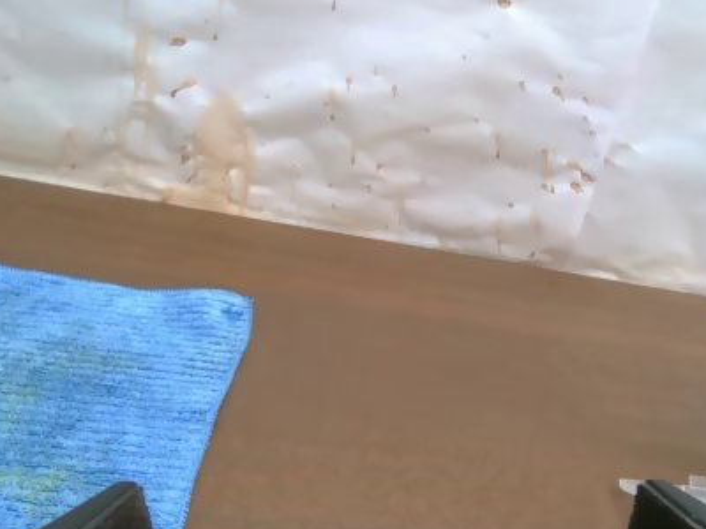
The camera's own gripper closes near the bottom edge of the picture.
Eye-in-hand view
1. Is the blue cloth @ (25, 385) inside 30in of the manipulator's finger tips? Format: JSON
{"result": true}
